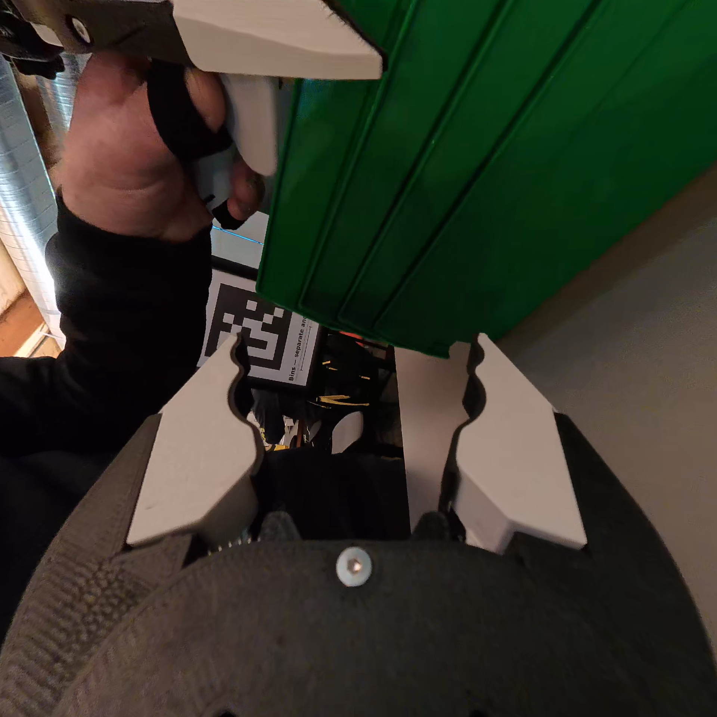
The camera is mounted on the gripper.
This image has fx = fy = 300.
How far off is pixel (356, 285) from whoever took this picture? About 7.2 in from the camera.
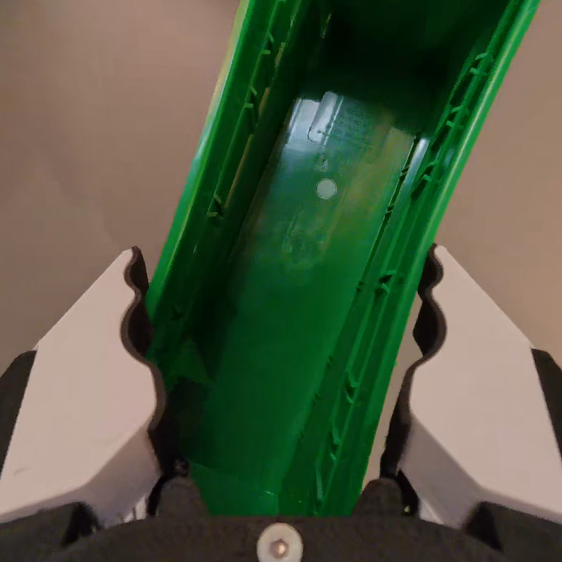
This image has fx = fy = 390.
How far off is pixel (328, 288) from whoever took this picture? About 8.4 in from the camera.
